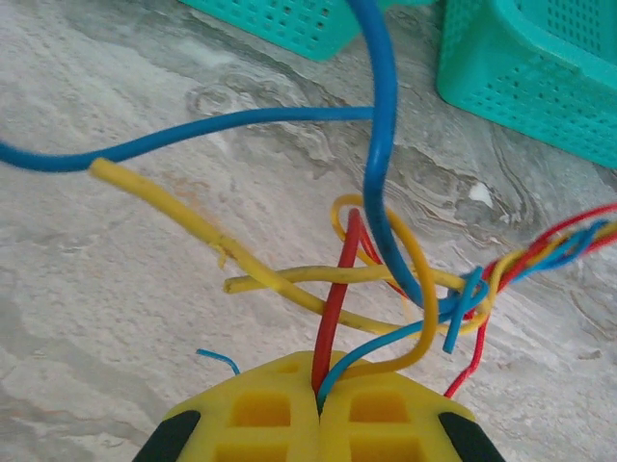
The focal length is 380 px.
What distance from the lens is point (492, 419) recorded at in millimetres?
250

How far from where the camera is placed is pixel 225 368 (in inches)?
8.30

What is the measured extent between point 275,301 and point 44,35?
21.4cm

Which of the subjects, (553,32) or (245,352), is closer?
(245,352)

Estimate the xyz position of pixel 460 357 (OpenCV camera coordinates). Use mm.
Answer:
(99, 85, 254)

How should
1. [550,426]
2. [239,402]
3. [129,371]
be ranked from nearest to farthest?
1. [239,402]
2. [129,371]
3. [550,426]

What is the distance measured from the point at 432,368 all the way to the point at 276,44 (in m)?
0.250

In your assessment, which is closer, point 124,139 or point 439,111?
point 124,139

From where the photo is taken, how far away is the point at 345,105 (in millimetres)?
278

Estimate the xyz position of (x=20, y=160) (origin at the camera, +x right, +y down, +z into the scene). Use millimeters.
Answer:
(-162, -40, 208)

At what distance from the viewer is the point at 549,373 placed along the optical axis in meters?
0.271

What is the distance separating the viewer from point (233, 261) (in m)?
0.226

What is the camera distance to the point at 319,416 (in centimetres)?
6.3

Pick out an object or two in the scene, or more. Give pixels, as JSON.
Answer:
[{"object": "knot", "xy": [434, 299]}]

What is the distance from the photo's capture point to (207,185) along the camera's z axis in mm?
234

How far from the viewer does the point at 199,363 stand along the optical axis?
20.8 cm

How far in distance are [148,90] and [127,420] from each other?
0.628ft

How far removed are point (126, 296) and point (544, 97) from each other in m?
0.295
